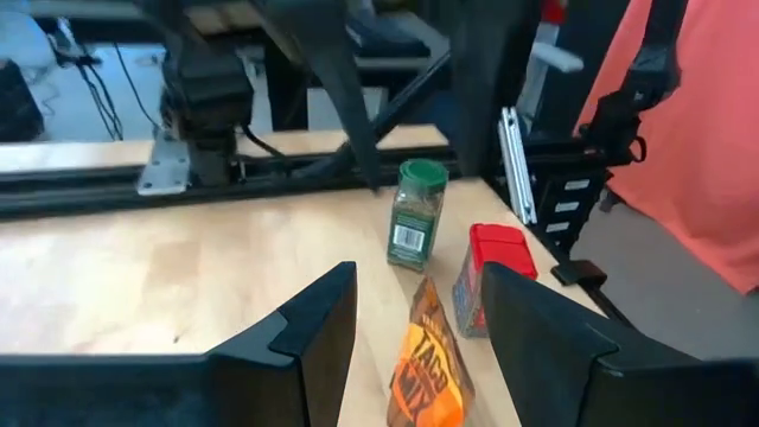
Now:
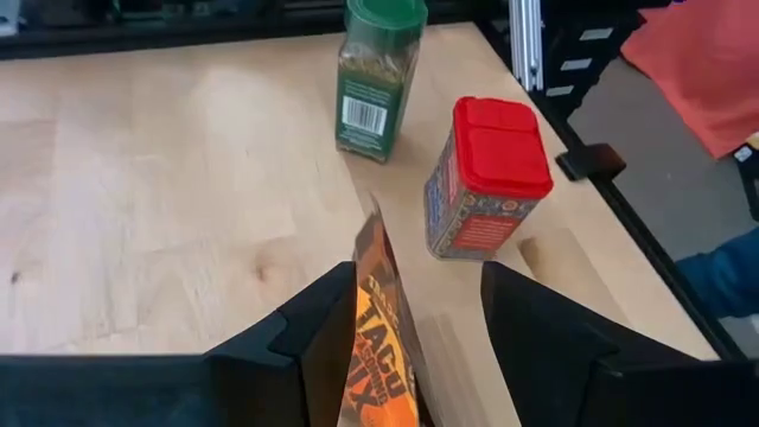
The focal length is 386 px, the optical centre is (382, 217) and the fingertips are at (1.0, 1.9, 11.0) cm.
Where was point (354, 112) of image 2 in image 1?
[401, 235]
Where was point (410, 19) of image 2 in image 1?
[438, 179]
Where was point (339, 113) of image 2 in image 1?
[391, 237]
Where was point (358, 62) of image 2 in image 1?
[406, 203]
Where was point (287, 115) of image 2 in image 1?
[352, 241]
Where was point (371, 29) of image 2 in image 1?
[414, 183]
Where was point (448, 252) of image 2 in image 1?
[473, 331]
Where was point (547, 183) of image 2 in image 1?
[533, 274]
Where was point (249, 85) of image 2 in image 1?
[324, 221]
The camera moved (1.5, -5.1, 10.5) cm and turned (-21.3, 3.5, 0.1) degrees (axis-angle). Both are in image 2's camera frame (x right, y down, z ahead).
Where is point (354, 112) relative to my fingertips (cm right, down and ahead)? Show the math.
Match in image 1: (401, 235)
Lens distortion: small
Corrected for the turn = (401, 235) rotated by (21.3, -3.5, -0.1) degrees = (377, 87)
Parallax in y = 87 - 112 = -25 px
Pixels from centre = 87 - 217 = -130 px
Depth = (focal length · move down - pixels from centre · move ahead) / parallax = (386 · (-5.1) - (-130) · 10.5) / (-25) = (-1968.6 - (-1365)) / (-25) = -603.6 / (-25) = 24.1 cm
Right of the camera = (x - centre x) · depth / focal length = (354 - 382) · 24.1 / 386 = -1.7 cm
Down from the camera = (y - centre y) · depth / focal length = (112 - 217) · 24.1 / 386 = -6.6 cm
Offset = (right, down, depth) - fingertips = (-1.7, -6.6, 24.1) - (1.0, 1.9, 11.0) = (-2.7, -8.5, 13.1) cm
Would closing now pinch that exact spot? no
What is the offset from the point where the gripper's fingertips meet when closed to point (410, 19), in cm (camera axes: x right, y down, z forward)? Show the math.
Match in image 1: (438, 179)
Lens distortion: small, but the parallax is too slight for a reliable depth
Depth ≈ 20.4 cm
Right of the camera = (x - centre x) · depth / focal length = (410 - 382) · 20.4 / 386 = 1.5 cm
Down from the camera = (y - centre y) · depth / focal length = (19 - 217) · 20.4 / 386 = -10.5 cm
Offset = (right, down, depth) - fingertips = (1.5, -10.5, 20.4) - (1.0, 1.9, 11.0) = (0.5, -12.4, 9.4) cm
Would closing now pinch that exact spot? no
